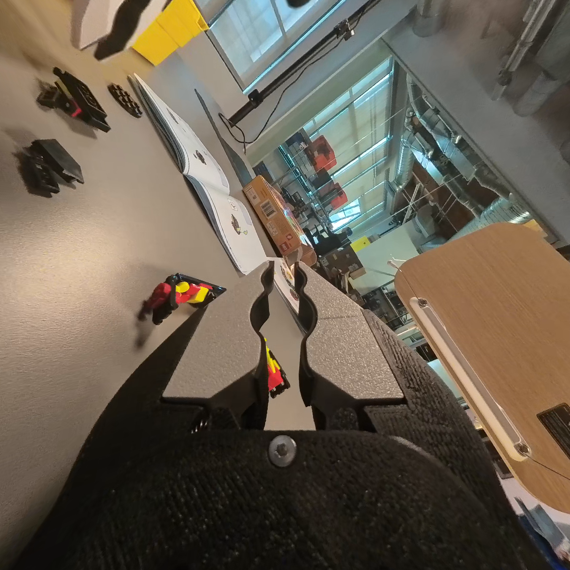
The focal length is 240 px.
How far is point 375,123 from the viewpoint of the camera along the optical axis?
457.3cm

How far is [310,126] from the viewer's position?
3.939 meters

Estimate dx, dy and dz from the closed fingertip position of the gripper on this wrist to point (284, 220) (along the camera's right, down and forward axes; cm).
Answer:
(-0.1, -10.7, 29.5)

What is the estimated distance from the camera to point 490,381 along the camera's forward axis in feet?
1.031

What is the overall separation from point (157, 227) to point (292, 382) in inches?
7.47

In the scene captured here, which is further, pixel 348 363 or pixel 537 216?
pixel 537 216

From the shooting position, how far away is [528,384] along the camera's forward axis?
306 mm

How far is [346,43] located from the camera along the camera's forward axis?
272.8 centimetres

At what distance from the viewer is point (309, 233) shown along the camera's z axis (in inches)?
177.25

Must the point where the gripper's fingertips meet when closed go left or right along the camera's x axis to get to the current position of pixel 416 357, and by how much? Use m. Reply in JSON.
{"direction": "right", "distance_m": 0.042}

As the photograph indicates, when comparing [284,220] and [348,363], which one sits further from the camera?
[284,220]

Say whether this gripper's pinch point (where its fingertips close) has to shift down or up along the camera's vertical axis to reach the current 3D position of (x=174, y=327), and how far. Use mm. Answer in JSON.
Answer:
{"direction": "down", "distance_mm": 40}

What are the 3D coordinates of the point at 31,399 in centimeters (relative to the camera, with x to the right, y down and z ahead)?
(-8.6, 3.9, 8.1)

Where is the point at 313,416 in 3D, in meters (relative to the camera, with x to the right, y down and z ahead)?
(0.030, 0.135, 0.244)

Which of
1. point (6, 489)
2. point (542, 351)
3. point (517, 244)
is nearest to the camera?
point (6, 489)

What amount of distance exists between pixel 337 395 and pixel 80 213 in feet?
0.530

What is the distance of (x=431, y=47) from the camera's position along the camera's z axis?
8.352 ft

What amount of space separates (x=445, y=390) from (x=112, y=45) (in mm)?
307

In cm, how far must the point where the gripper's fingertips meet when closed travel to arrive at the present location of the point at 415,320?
29.3

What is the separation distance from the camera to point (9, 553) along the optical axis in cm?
6.3

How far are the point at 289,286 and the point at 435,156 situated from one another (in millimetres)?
4639

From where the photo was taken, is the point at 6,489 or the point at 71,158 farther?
the point at 71,158

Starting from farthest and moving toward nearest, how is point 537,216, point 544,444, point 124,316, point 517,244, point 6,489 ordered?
point 537,216
point 517,244
point 544,444
point 124,316
point 6,489

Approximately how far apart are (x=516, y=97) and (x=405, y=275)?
3206 mm

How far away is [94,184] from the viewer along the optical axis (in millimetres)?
152

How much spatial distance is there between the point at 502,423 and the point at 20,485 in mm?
409

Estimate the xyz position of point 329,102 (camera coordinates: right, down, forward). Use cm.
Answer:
(58.8, -238.4, 312.5)
